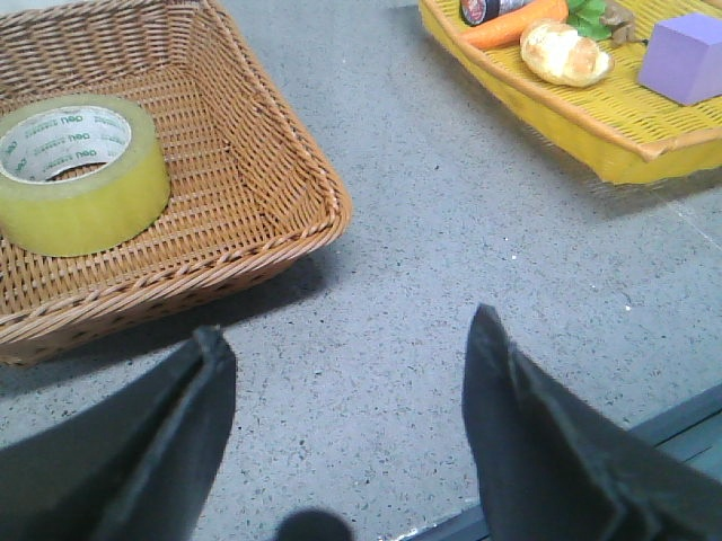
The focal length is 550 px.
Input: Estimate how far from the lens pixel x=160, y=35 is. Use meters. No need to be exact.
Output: 0.51
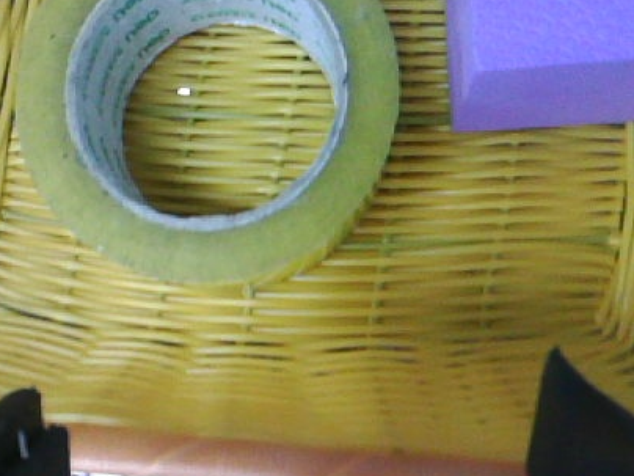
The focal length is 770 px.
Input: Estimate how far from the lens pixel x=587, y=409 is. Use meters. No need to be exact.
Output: 0.10
